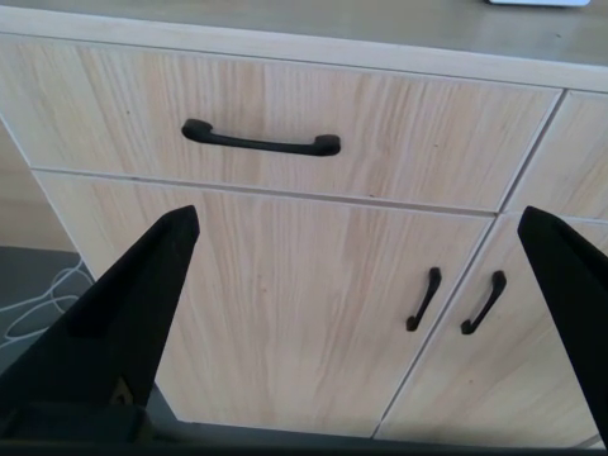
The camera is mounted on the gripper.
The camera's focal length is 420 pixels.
Please compare the spot at <157, 209> and the spot at <585, 88> and say which is nearer to the camera.
Answer:
the spot at <585, 88>
Please compare the spot at <440, 199> and the spot at <582, 100> and say which is nearer to the camera.
Answer:
the spot at <582, 100>
Please compare the spot at <332, 408> and the spot at <423, 234> and say which is nearer to the camera.
Answer:
the spot at <423, 234>
The spot at <142, 157> is how far from the camera? Roughly is fine.
Answer:
36 centimeters
Could you work out the distance between the spot at <582, 100> and the spot at <440, 199>? Roughly is fine.
Answer:
12 centimeters
distance the spot at <142, 157> and the spot at <157, 209>
Roughly is fine.
Answer:
6 centimeters
How far do you reckon the spot at <332, 408> is from the spot at <585, 88>? Roughly is fine.
Answer:
70 centimeters
